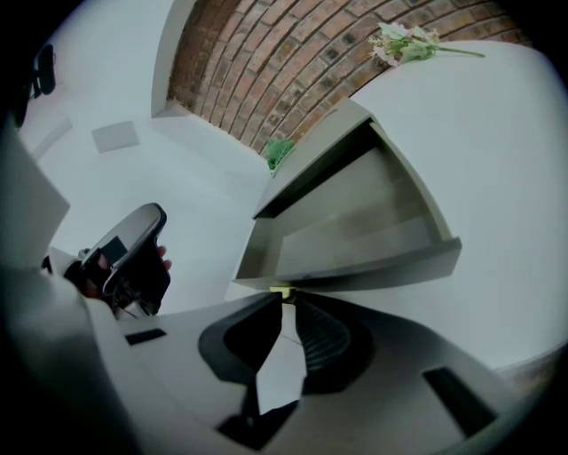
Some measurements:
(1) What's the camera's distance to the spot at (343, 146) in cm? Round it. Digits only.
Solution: 12
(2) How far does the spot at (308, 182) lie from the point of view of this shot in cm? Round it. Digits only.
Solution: 17
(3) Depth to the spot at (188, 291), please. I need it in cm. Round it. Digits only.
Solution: 40
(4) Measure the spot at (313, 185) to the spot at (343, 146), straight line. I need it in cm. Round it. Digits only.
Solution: 7
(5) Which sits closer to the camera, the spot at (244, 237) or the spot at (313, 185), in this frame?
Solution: spot at (313, 185)
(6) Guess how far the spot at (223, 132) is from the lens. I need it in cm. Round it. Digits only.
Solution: 52
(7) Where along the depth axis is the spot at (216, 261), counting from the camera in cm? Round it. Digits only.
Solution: 50
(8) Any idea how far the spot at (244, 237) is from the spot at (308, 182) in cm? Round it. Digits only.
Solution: 50
